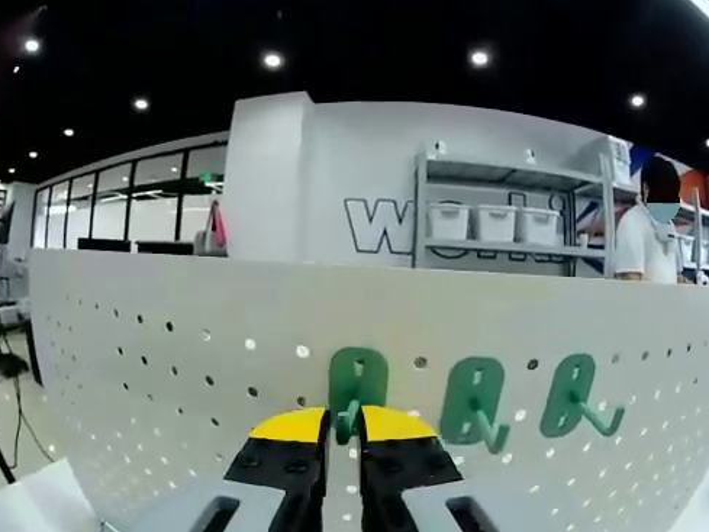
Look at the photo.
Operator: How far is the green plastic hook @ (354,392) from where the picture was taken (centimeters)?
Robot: About 12.5 cm
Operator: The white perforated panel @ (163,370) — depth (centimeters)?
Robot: About 14.3 cm
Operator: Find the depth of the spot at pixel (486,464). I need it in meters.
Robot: About 0.117 m
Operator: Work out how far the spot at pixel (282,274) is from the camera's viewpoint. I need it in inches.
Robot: About 5.1 in
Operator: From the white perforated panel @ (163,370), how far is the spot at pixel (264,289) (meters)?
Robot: About 0.087 m
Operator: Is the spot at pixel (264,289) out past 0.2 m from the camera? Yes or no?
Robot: No
